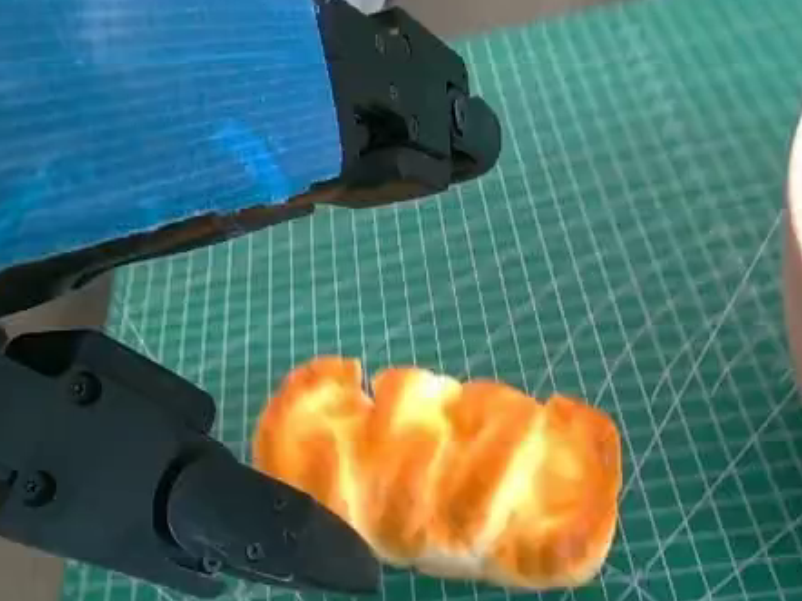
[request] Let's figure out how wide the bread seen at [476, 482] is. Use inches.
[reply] 2.3
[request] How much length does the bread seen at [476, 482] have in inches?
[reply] 4.3
